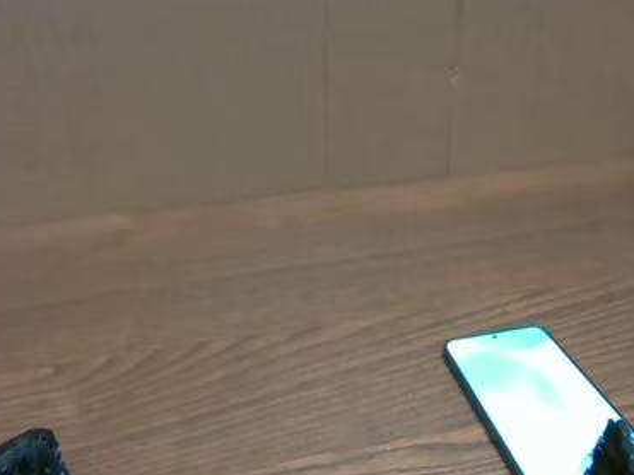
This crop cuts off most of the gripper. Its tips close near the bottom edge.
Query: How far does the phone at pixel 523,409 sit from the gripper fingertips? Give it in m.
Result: 0.26 meters.
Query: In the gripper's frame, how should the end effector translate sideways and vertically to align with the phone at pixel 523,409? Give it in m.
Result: Right 0.11 meters; down 0.14 meters.
